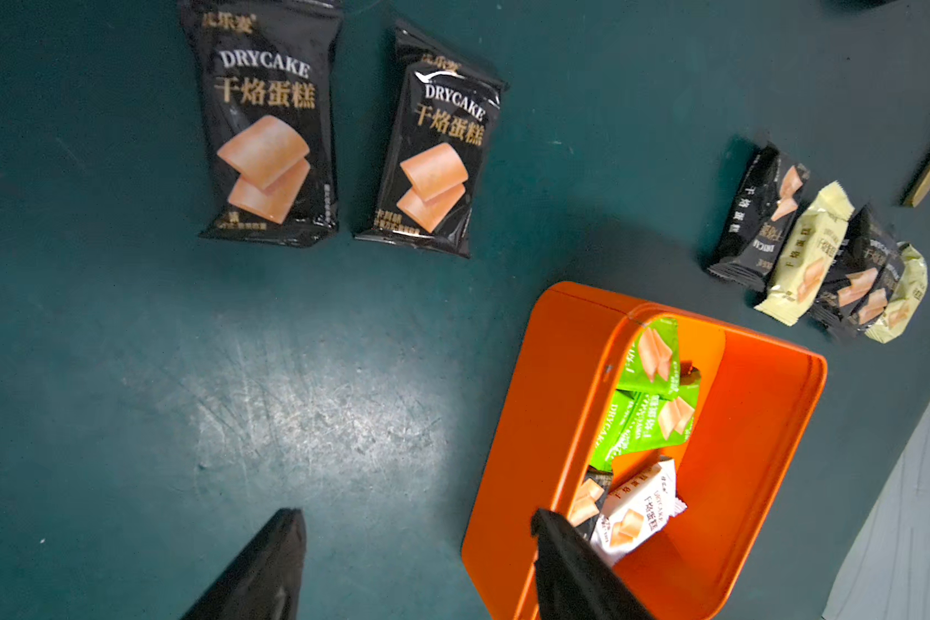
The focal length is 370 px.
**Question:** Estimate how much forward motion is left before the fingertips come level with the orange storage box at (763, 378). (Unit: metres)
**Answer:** around 0.144 m

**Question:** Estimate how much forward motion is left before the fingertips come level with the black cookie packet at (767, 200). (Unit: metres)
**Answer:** around 0.174 m

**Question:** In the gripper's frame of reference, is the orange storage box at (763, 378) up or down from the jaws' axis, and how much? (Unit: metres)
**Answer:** 0.054 m down

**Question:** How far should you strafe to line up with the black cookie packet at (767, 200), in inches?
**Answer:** 8.4 in to the right

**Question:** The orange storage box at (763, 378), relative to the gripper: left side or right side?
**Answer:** right

